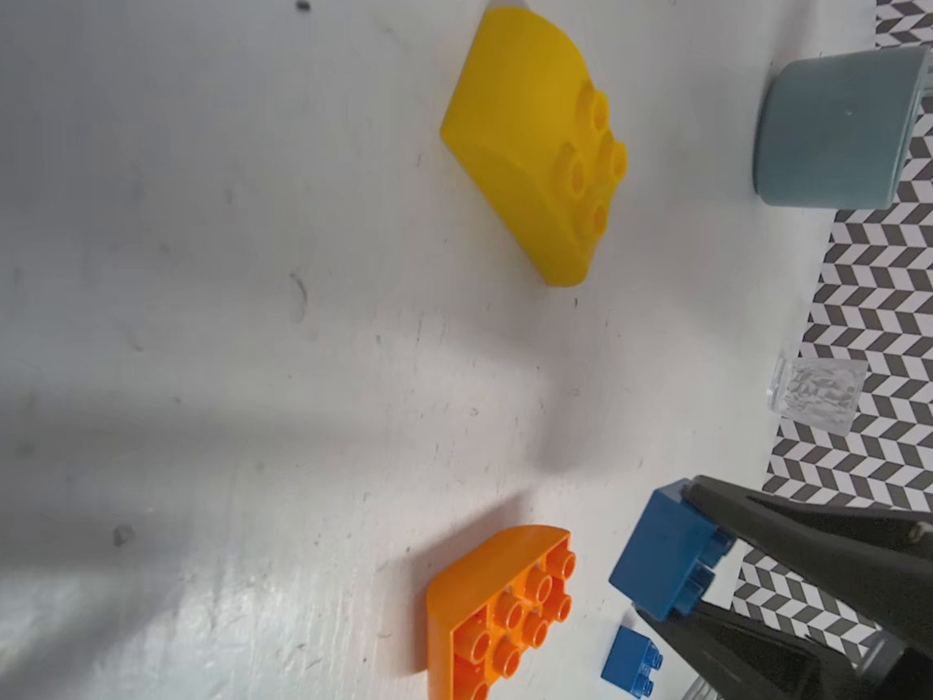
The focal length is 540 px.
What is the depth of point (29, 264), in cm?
7.2
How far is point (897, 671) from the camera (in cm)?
16.0
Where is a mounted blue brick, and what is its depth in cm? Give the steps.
Pixel: (665, 569)
Endpoints: (643, 610), (696, 510)
Apparent span = sqrt((696 - 643)**2 + (610 - 510)**2) = 113 px
Actual span ~ 3.2 cm
Depth = focal length * actual span / apparent span = 540 * 3.2 / 113 = 15.3 cm
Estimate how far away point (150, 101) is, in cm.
7.9
